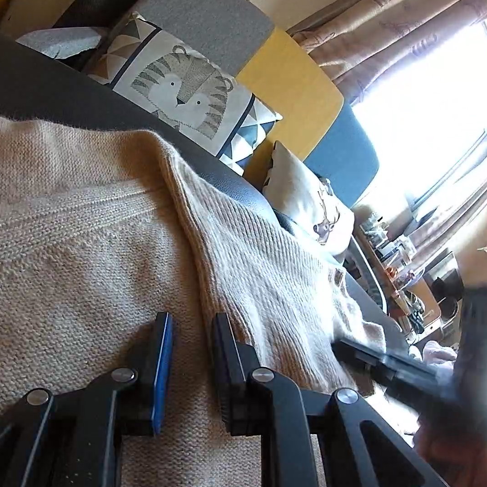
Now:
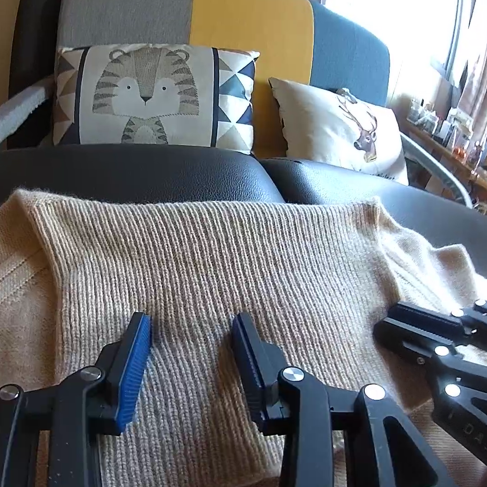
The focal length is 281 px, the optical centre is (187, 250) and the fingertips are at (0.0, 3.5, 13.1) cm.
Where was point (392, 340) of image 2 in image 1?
[346, 354]
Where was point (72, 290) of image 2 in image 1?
[200, 240]
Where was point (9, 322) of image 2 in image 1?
[143, 239]
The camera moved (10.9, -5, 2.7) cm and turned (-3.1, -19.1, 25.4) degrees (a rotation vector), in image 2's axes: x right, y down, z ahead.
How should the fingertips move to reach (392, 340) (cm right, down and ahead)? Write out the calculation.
In image 1: (346, 354)
Lens distortion: too large to triangulate
Depth by eye ≈ 12.3 cm
Right of the camera ≈ 11.8 cm
Down from the camera ≈ 5.2 cm
From the fingertips = (right, down, depth) - fingertips = (11.8, 5.2, 12.3) - (0.0, 3.5, 13.1) = (11.8, 1.7, -0.8) cm
If I closed now, would that point be between the fingertips? no
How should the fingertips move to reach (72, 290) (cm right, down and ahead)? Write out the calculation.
In image 1: (200, 240)
Lens distortion: small
Corrected for the turn = (200, 240) rotated by (3.1, 19.1, -25.4) degrees = (286, 197)
Shift in x = 286 - 72 = 214 px
Pixels from centre = 286 - 187 = 99 px
Depth = (focal length × move right - pixels from centre × move ahead) / shift = (281 × 10.9 - 99 × 2.7) / 214 = (3062.9 - 267.3) / 214 = 2795.6 / 214 = 13.1 cm
Right of the camera ≈ -5.7 cm
Down from the camera ≈ 2.0 cm
From the fingertips = (right, down, depth) - fingertips = (-5.7, 2.0, 13.1) - (0.0, 3.5, 13.1) = (-5.7, -1.5, 0.0) cm
If I closed now, would that point be between the fingertips? no
